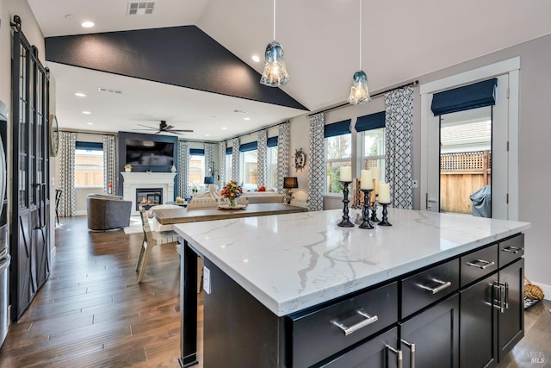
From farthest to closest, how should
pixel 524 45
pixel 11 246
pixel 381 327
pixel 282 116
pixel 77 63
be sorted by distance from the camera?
pixel 282 116
pixel 77 63
pixel 524 45
pixel 11 246
pixel 381 327

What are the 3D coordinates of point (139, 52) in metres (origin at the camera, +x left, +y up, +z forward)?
(2.06, 2.00, 4.08)

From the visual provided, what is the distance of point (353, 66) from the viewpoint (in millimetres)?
4180

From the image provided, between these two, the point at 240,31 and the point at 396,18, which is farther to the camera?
the point at 240,31

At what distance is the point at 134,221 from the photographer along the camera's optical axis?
6.89m

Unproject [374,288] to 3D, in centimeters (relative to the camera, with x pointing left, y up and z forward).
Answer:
(-34, -35, 91)

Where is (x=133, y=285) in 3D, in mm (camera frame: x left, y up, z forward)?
(1553, -1114, 2947)

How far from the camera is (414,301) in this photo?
41.1 inches

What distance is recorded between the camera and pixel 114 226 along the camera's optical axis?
19.2 ft

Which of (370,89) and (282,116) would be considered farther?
(282,116)

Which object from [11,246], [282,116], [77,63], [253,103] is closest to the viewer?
[11,246]

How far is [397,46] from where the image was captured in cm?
358

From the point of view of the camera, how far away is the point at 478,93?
325 centimetres

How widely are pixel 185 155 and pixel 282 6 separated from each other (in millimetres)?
7330

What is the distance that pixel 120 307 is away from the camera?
247cm

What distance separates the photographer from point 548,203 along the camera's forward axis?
2.78 metres

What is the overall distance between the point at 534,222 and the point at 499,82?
1627mm

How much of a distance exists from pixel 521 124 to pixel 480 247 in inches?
97.2

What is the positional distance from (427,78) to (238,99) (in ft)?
10.4

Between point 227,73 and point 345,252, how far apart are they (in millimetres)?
4574

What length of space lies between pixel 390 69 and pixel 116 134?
8.21 m

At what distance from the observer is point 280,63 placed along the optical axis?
6.34 ft

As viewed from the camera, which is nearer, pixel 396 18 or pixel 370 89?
pixel 396 18
